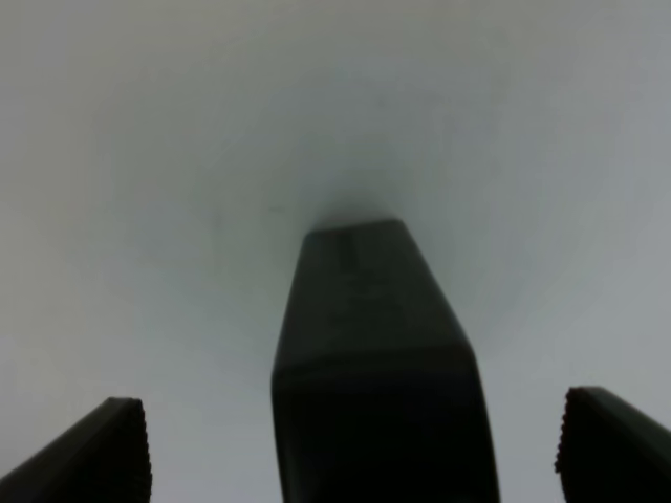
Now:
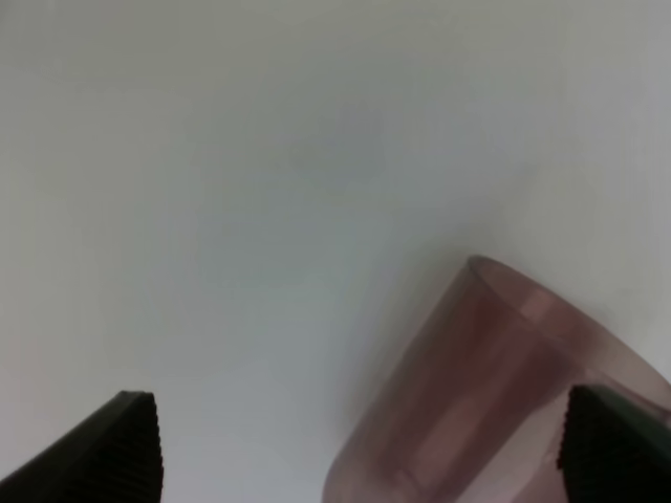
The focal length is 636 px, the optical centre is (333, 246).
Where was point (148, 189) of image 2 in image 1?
out of view
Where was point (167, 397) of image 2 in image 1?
out of view
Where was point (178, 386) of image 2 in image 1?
out of view
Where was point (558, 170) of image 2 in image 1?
out of view
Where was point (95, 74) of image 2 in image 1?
out of view
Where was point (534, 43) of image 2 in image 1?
out of view
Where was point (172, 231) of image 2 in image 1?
out of view
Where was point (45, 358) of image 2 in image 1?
out of view
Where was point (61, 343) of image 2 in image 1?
out of view
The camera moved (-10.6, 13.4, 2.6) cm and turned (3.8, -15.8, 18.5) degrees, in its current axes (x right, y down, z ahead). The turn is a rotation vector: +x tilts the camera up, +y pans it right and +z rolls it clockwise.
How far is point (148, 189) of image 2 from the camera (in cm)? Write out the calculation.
Match in image 1: out of view, so can't triangulate
Depth by eye ≈ 21.5 cm
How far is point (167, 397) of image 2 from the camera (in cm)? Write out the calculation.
Match in image 1: out of view, so can't triangulate
Depth by eye ≈ 22.7 cm
